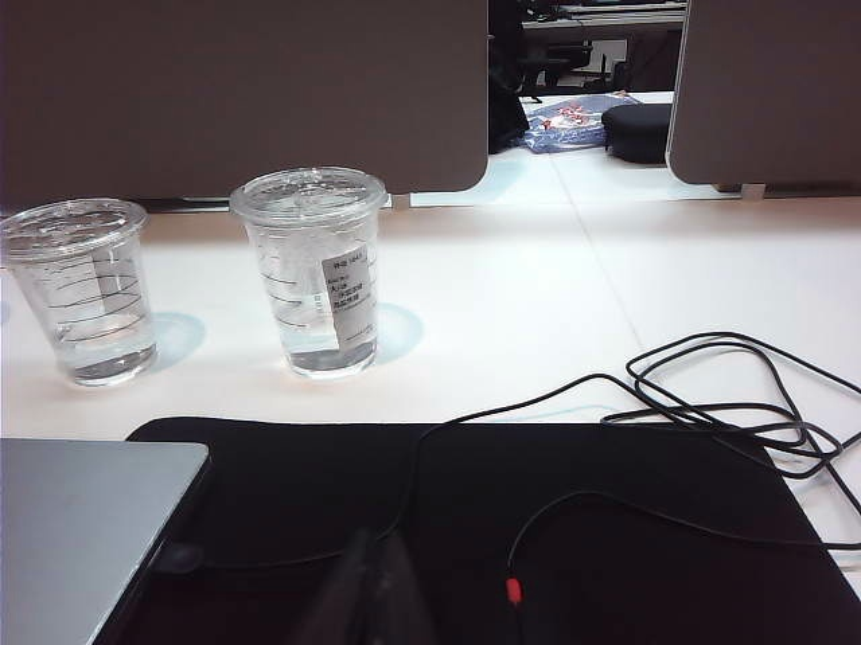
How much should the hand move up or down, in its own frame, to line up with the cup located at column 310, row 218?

5.3 centimetres down.

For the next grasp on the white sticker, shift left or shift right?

Left.

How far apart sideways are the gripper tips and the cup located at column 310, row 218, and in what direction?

7.1 centimetres to the left.

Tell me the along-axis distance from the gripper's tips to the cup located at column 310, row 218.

27.0 centimetres.

